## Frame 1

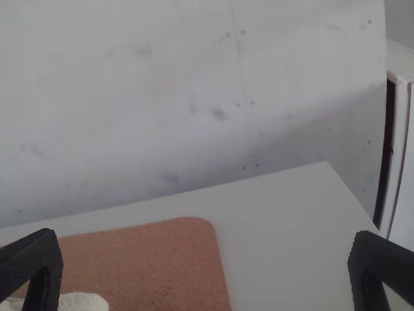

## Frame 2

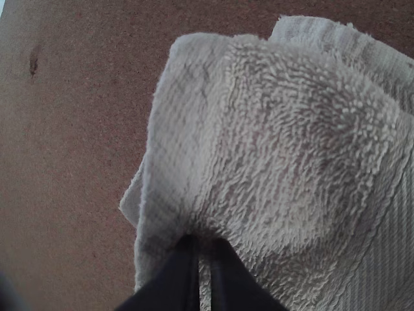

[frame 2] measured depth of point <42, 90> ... 23.0 centimetres
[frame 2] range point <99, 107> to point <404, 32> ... 16.6 centimetres
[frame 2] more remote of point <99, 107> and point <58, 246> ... point <58, 246>
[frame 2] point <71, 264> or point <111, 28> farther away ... point <71, 264>
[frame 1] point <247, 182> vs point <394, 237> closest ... point <247, 182>
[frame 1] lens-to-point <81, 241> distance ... 43.9 centimetres
